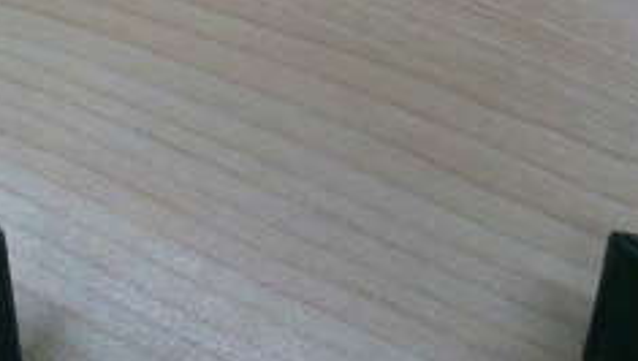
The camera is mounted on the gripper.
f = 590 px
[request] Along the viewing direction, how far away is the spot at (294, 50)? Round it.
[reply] ~13 centimetres
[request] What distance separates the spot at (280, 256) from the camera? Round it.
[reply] ~11 centimetres
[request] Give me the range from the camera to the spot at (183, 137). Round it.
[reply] ~12 centimetres
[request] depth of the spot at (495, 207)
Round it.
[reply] ~11 centimetres
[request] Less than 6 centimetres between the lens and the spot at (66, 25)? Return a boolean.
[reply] false
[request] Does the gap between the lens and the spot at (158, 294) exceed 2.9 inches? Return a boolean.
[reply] true
